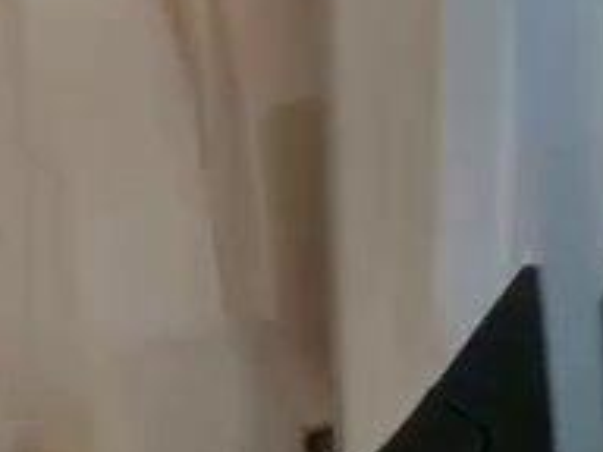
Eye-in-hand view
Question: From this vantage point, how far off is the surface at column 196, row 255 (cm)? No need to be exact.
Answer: Its depth is about 26 centimetres.

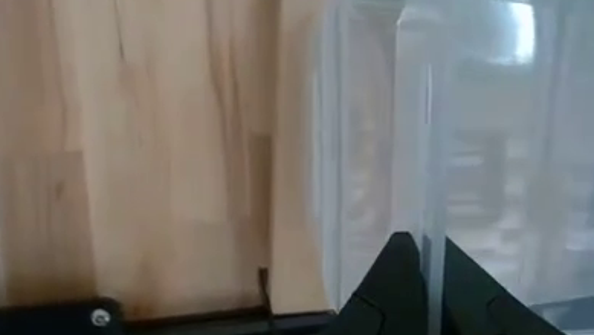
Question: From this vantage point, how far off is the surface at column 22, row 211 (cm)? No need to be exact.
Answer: Its depth is about 29 centimetres.

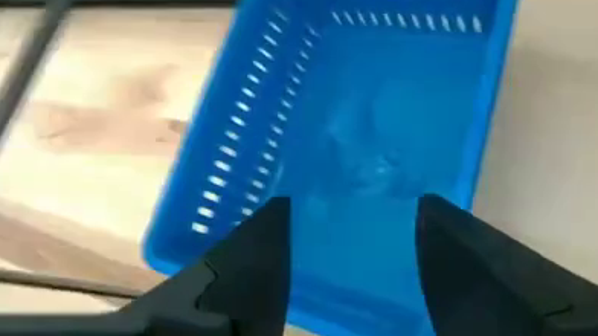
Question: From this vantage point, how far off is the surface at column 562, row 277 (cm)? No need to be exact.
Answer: Its depth is about 7 centimetres.

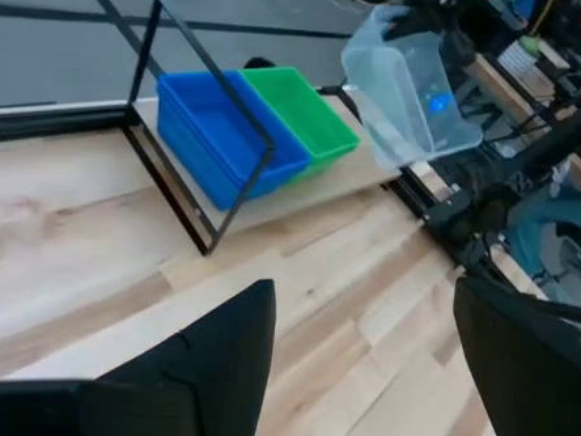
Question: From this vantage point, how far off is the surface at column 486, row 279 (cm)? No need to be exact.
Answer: Its depth is about 73 centimetres.

